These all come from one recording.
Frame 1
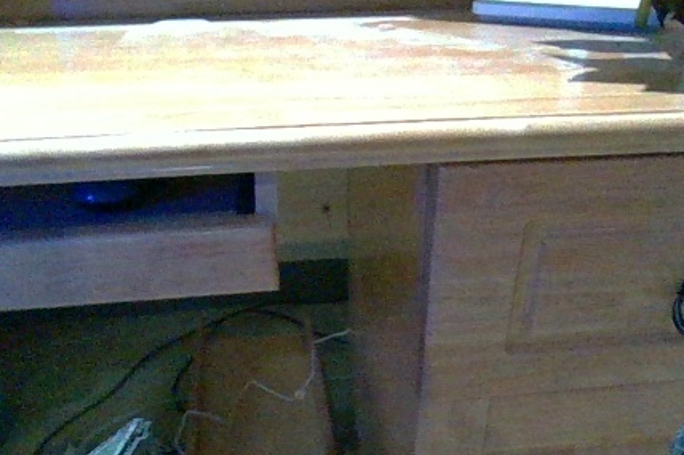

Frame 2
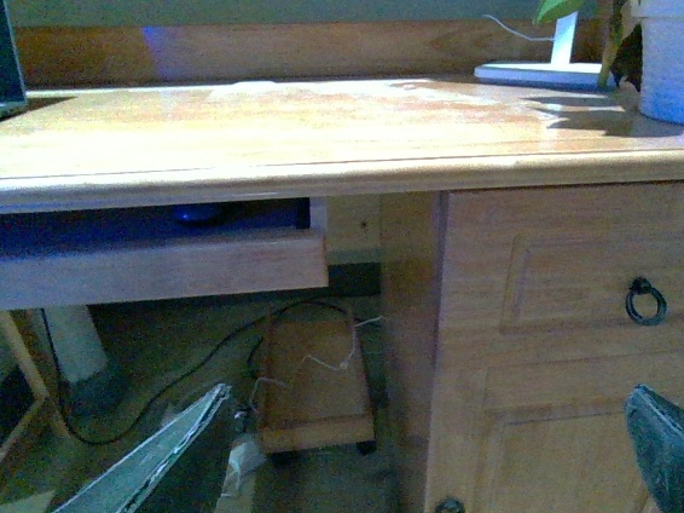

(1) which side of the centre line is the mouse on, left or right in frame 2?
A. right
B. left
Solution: B.
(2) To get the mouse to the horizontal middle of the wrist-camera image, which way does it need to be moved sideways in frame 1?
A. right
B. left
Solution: A.
